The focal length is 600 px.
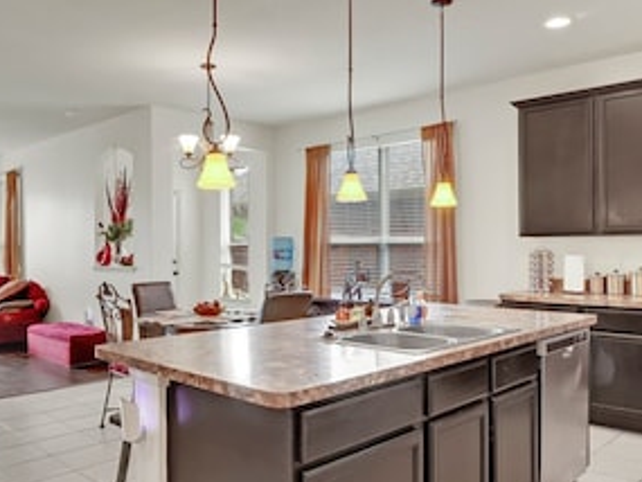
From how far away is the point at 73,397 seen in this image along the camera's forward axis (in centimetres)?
515

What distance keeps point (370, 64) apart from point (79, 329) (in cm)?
447

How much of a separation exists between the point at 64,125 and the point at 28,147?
1868mm

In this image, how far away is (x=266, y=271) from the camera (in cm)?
748

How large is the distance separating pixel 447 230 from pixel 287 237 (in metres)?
2.26

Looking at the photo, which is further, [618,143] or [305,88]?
[305,88]

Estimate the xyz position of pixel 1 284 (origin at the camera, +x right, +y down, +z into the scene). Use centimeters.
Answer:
(-458, 63, 839)

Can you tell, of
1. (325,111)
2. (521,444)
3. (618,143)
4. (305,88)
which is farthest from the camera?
(325,111)

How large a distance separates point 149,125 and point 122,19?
97.2 inches

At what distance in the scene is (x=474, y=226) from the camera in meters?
5.74

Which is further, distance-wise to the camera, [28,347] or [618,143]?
[28,347]

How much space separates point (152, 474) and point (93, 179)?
19.2 feet

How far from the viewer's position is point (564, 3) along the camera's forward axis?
380cm

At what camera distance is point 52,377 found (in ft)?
19.7

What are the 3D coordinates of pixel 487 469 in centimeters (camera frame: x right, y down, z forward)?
(68, 95, 249)

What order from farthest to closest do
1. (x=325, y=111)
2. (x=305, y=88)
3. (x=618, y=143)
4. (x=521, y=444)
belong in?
(x=325, y=111) > (x=305, y=88) > (x=618, y=143) > (x=521, y=444)

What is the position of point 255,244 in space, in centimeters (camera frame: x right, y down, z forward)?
(-84, 5, 753)

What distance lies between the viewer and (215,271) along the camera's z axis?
288 inches

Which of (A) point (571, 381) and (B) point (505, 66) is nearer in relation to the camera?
(A) point (571, 381)

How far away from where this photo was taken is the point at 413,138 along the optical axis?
6.29 m

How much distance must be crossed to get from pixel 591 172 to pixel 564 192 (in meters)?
0.25

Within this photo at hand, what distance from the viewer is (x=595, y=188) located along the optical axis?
15.1 ft

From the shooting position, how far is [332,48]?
4551 mm
